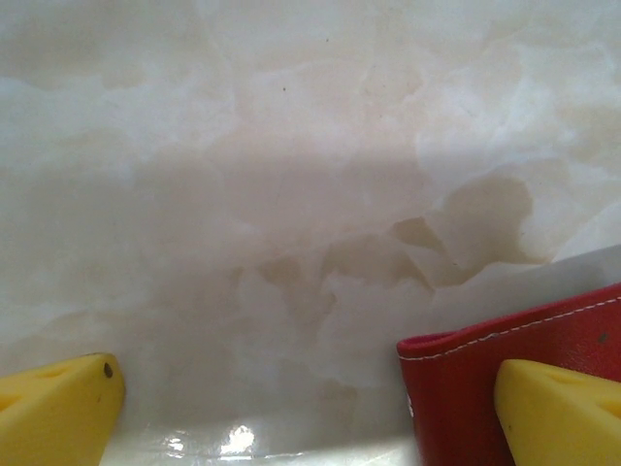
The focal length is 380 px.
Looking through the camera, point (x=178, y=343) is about 96 mm away.
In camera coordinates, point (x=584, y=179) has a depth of 106 mm.
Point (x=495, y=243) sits 104 mm from the camera.
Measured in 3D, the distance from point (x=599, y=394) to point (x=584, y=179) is 62 mm.
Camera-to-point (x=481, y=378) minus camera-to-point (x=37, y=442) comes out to 27 mm.
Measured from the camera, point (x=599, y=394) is 71 mm away.
